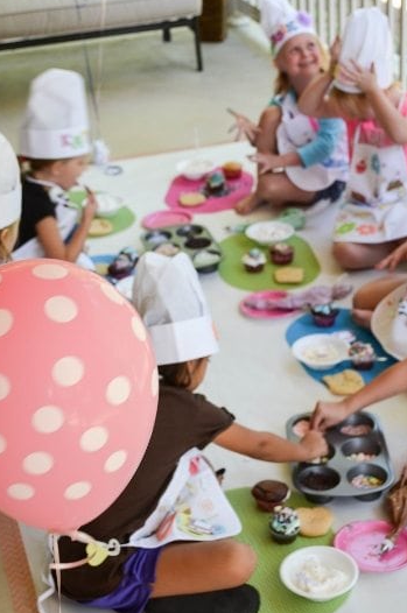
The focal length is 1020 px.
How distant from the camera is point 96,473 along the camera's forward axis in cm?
151

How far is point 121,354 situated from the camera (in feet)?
4.84

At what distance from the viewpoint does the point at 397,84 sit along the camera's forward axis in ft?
11.2

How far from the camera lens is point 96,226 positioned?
155 inches

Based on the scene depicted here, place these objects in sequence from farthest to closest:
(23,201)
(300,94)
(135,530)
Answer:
(300,94) > (23,201) > (135,530)

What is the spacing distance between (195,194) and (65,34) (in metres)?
1.70

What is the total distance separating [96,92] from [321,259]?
95.2 inches

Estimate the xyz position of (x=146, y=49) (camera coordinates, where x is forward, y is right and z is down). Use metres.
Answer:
(6.27, -0.35, -1.58)

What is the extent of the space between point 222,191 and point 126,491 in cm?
226

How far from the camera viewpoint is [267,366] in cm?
302

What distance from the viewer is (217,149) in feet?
15.1

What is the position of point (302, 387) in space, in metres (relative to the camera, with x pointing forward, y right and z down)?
(2.90, 0.28, 0.23)

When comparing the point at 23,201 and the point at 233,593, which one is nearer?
the point at 233,593

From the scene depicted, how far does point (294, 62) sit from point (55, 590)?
90.1 inches

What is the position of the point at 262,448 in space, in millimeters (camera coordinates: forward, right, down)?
(2280, 132, 314)

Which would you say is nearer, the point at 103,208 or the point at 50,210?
the point at 50,210

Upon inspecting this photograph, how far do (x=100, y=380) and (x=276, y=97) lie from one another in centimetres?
274

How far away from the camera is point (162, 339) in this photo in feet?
6.90

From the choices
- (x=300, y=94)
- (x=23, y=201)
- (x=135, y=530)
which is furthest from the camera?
(x=300, y=94)

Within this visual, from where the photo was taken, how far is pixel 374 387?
8.09 ft

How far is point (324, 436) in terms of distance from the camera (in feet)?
8.46

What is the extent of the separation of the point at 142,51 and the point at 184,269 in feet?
14.3

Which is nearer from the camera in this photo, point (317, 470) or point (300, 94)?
point (317, 470)
